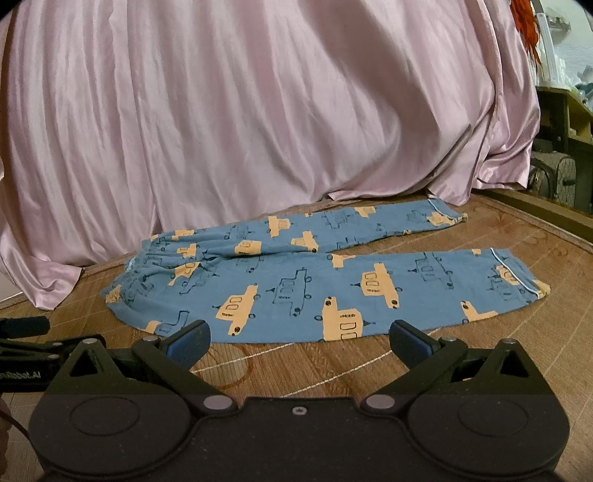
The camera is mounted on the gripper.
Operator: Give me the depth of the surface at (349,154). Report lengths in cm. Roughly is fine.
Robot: 59
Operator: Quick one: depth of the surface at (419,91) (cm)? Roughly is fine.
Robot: 45
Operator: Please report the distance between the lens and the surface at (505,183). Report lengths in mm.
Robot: 527
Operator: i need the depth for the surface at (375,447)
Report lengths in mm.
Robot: 41
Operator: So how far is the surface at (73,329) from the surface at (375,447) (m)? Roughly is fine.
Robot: 0.42
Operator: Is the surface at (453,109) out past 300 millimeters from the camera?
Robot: Yes.
